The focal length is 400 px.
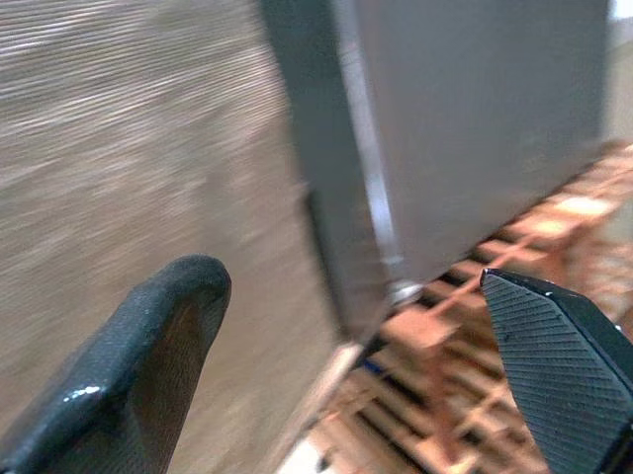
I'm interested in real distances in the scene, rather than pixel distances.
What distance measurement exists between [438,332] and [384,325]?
4.6cm

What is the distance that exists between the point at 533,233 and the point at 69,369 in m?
0.500

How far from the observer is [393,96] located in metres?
0.321

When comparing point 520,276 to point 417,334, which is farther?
point 417,334

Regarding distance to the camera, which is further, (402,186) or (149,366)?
(402,186)

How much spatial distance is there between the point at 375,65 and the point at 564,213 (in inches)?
13.35

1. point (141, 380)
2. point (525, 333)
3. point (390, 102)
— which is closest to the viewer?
point (141, 380)

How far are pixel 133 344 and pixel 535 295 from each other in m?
0.076

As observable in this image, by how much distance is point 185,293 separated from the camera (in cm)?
7.6

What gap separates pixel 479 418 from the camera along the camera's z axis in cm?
48.9

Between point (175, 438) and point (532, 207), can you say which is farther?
point (532, 207)

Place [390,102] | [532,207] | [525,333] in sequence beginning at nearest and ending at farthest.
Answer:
[525,333] < [390,102] < [532,207]

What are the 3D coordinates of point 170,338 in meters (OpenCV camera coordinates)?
(-0.026, 0.017, 0.069)

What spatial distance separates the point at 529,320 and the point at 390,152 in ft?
0.880

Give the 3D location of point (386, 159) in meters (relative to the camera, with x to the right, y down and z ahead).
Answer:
(0.054, -0.066, 0.336)

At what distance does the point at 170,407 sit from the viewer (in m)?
0.072

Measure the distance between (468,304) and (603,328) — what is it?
329 millimetres

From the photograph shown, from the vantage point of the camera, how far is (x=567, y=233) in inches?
18.16

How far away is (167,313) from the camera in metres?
0.069

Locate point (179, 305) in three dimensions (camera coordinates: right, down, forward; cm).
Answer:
(-2.5, 1.2, 7.2)

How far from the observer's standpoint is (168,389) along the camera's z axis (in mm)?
70

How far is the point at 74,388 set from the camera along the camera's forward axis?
5.7 cm

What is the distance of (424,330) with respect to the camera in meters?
0.347
